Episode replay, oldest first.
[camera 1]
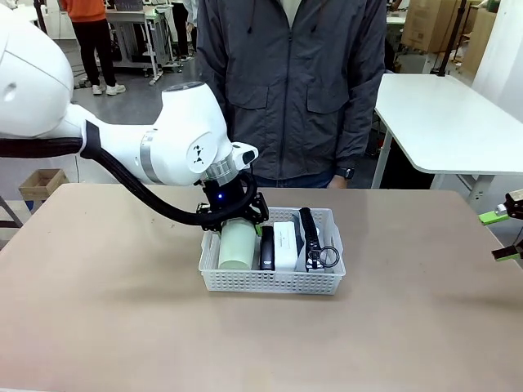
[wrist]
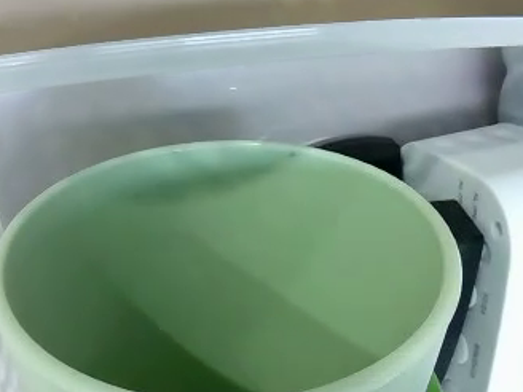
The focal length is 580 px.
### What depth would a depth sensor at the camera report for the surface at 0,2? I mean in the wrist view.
0.149 meters

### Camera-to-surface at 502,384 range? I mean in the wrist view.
0.163 meters

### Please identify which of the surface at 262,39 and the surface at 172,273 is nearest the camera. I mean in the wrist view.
the surface at 262,39

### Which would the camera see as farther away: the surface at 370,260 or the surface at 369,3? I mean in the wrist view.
the surface at 369,3

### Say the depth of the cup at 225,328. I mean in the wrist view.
0.136 meters

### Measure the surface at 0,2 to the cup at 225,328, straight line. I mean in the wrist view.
0.112 meters

